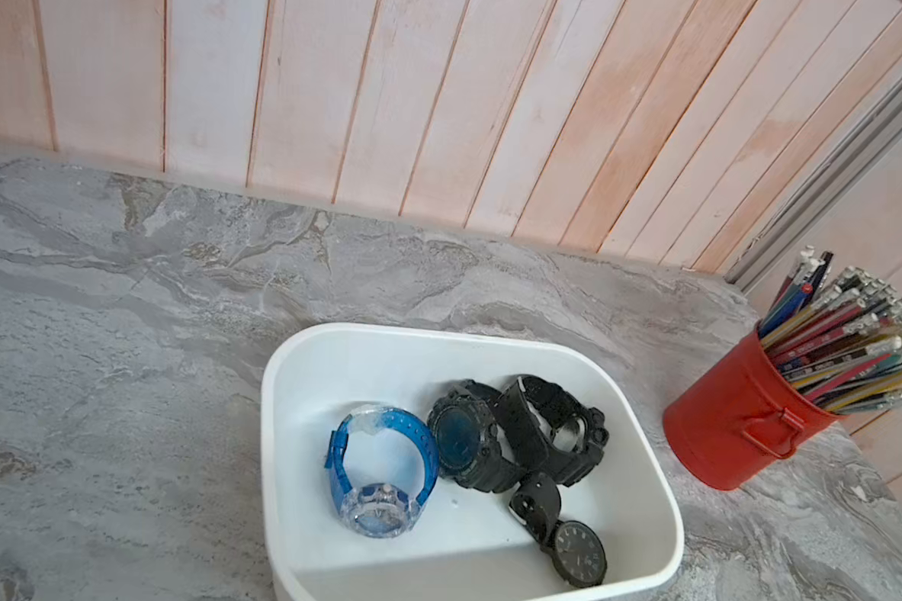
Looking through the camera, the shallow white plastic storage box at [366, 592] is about 27 cm away.
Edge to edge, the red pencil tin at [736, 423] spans 11 cm.
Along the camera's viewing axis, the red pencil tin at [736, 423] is 41 cm out.
